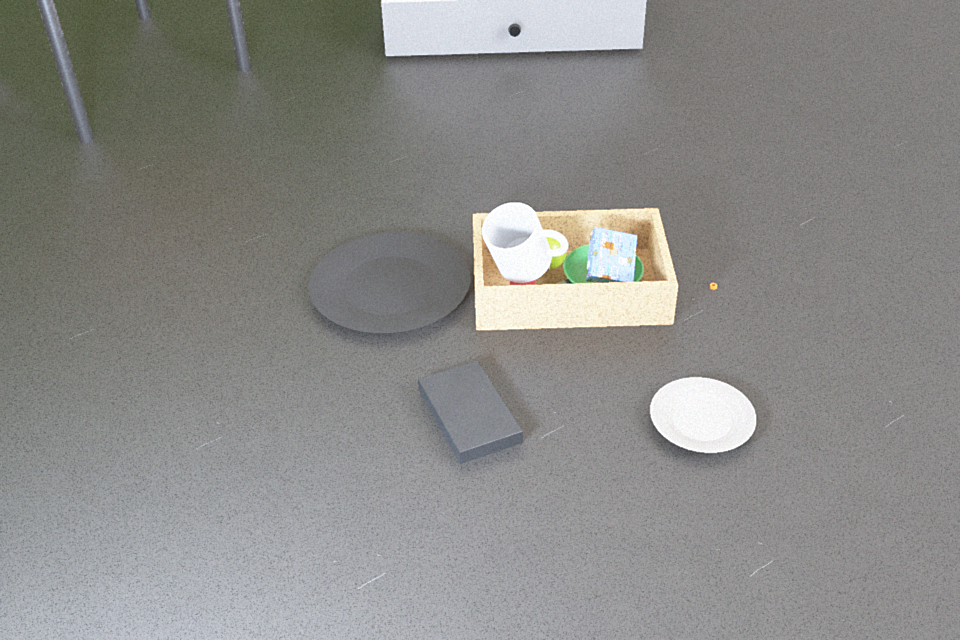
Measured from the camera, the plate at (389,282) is 1.7 m away.
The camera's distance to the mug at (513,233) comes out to 1.7 m.
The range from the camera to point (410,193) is 1.9 m.
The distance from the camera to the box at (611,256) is 1.7 m.
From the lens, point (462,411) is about 1.5 m away.
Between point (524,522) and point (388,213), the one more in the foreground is point (524,522).
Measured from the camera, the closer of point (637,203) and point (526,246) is point (526,246).
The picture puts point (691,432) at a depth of 1.5 m.
